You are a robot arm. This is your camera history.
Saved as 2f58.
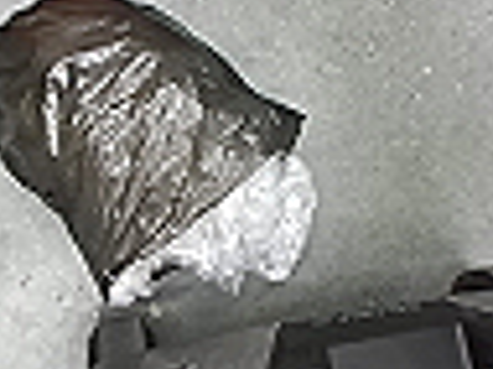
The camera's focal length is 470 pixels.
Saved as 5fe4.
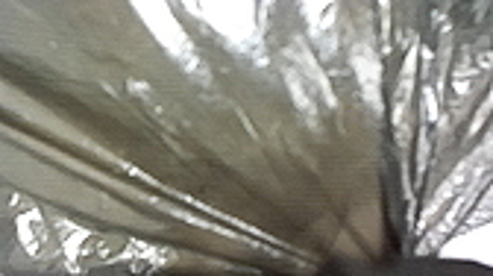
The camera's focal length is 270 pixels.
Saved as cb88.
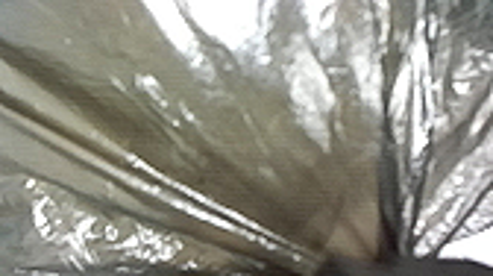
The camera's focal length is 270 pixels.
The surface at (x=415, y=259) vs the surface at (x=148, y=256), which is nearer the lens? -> I'd say the surface at (x=415, y=259).
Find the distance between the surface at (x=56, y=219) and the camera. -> 16.1cm from the camera.
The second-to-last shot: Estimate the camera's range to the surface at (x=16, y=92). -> About 14.9cm.
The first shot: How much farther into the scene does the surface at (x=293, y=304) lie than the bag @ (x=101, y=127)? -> Roughly 28.4cm.
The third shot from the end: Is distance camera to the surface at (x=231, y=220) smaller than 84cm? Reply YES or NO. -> YES
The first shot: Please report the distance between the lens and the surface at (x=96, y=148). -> I'd say 44.2cm.
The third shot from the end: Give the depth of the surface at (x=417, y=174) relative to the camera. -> The camera is 80.2cm from the surface at (x=417, y=174).
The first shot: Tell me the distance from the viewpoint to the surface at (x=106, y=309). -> 65.0cm, roughly.
